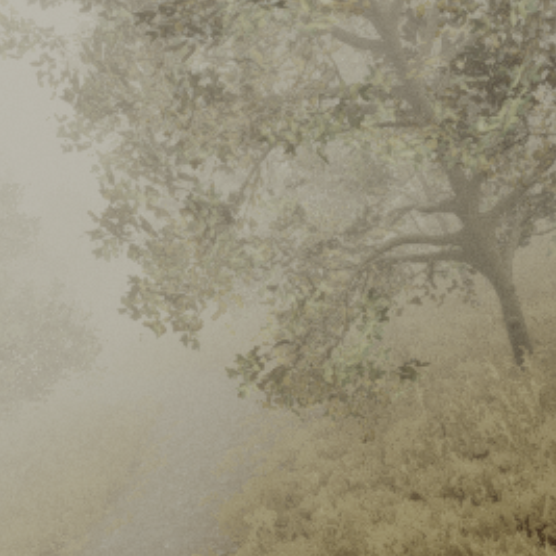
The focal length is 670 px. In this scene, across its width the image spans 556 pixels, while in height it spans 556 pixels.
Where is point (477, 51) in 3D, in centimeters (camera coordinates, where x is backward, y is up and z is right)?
(-690, 223, 194)

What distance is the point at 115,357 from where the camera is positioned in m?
34.7

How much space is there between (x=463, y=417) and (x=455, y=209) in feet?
10.4

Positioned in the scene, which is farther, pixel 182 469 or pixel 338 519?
pixel 182 469

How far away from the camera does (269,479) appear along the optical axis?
360 inches

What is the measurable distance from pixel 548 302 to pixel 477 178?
3134mm

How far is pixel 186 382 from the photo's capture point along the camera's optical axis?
21960mm

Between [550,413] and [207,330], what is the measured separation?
818 inches

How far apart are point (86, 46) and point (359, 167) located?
5118 mm

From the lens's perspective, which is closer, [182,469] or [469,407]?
[469,407]

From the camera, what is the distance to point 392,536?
6.91m

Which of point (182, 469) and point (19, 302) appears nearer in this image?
point (182, 469)

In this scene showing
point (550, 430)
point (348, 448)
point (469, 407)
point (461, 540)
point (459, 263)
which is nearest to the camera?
point (461, 540)

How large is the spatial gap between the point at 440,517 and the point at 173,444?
30.9 ft

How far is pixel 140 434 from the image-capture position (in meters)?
17.0

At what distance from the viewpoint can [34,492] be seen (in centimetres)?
1424

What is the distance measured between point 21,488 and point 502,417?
1310cm

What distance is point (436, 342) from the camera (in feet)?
43.6

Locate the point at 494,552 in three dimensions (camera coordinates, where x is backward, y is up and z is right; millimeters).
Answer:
(-6387, -2606, 2006)

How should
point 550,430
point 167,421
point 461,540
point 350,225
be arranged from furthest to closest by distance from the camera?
point 167,421 → point 350,225 → point 550,430 → point 461,540

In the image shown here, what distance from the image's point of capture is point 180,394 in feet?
67.1

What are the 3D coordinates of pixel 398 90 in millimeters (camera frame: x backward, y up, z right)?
(-9822, 2648, 1674)

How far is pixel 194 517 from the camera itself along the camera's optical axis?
35.1 ft
